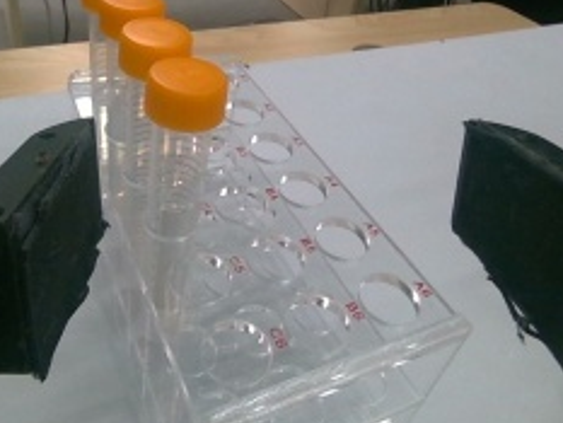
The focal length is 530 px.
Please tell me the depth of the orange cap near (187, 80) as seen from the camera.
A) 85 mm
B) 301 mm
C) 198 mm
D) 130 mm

D) 130 mm

